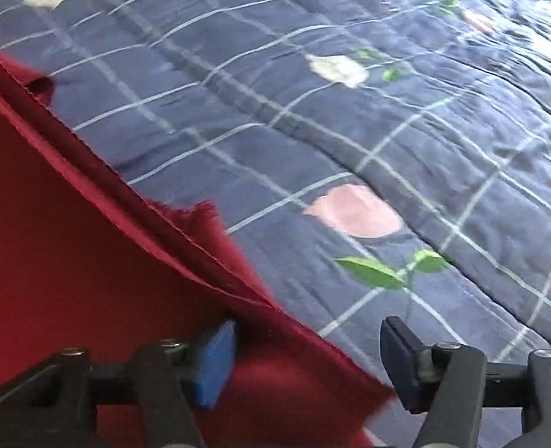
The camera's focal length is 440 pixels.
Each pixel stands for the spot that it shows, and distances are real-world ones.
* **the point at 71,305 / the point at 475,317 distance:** 0.190 m
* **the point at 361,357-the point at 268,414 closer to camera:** the point at 268,414
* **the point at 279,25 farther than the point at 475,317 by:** 0.151 m
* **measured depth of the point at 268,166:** 0.253 m
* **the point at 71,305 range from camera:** 0.156 m
